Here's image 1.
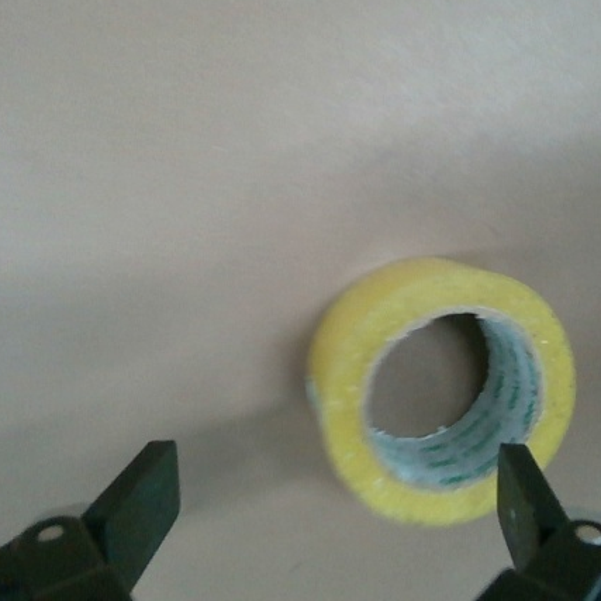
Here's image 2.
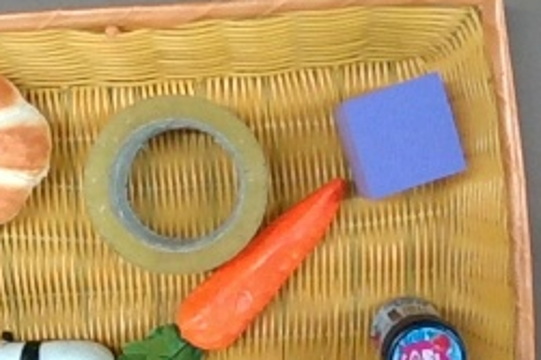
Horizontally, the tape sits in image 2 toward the left.
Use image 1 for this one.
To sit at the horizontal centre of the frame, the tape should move left.
